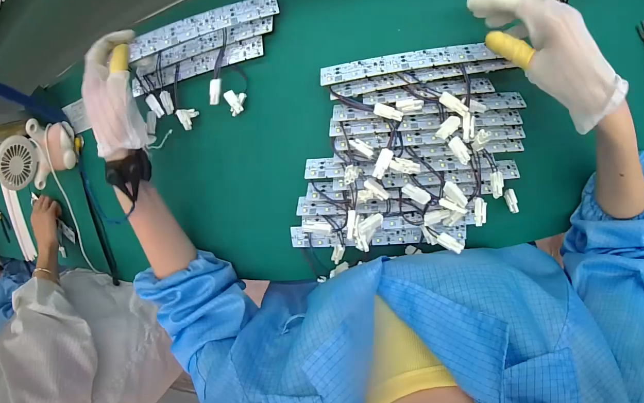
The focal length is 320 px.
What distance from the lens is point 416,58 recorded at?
0.27 metres

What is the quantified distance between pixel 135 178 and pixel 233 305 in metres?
0.17

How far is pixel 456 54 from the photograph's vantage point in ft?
0.84

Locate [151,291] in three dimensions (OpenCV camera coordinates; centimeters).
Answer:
(-20.7, 11.2, 33.1)

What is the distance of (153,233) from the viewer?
1.045 feet

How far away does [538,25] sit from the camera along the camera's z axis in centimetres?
15.9

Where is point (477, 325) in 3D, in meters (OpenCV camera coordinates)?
(0.104, 0.090, 0.191)

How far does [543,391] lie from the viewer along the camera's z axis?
0.441 feet

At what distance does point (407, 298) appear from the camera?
22.9cm

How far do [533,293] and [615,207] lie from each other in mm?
142

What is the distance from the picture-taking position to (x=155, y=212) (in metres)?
0.32

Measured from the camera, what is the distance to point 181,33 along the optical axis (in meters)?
0.26

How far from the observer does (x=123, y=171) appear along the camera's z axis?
25.8 centimetres

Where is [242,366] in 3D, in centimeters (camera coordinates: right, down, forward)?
(-8.0, 15.7, 26.8)
